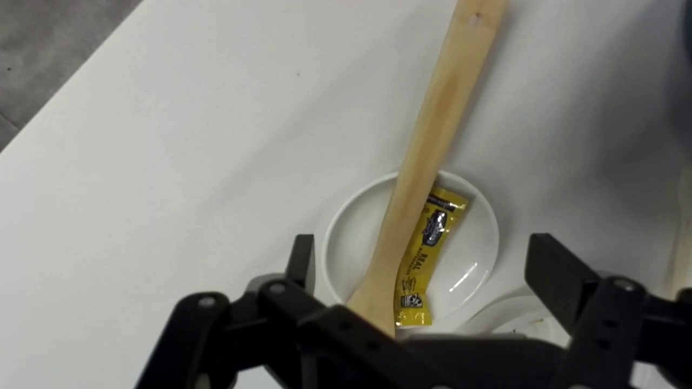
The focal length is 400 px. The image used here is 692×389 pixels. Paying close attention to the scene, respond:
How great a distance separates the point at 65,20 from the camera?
1.101 metres

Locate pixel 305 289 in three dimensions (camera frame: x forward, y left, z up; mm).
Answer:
(121, 13, -29)

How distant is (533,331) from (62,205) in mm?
336

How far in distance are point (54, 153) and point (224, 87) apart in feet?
0.362

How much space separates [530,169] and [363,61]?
0.138 metres

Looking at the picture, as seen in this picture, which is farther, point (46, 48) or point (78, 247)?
point (46, 48)

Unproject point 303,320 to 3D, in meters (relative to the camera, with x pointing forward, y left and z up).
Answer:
(0.094, 0.011, -0.029)

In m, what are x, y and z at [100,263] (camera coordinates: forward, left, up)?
(0.267, 0.167, -0.046)

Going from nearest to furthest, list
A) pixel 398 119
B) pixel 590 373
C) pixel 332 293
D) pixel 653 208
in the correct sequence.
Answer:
pixel 590 373 → pixel 398 119 → pixel 332 293 → pixel 653 208

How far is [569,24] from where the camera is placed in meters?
0.243

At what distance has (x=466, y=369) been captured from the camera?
85mm

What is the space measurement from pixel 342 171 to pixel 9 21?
131.8 cm

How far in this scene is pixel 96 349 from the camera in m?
0.292

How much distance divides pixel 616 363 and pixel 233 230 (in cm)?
23.1

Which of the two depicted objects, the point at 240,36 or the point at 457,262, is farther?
the point at 457,262

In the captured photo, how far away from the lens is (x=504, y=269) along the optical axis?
30.3cm

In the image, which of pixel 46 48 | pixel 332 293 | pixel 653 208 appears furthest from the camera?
pixel 46 48

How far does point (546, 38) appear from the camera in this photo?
0.244 metres

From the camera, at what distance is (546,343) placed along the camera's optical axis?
0.096 meters

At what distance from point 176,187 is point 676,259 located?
37.9 centimetres

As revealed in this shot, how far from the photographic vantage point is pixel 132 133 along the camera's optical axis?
23.9 centimetres

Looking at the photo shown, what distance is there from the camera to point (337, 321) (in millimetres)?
92
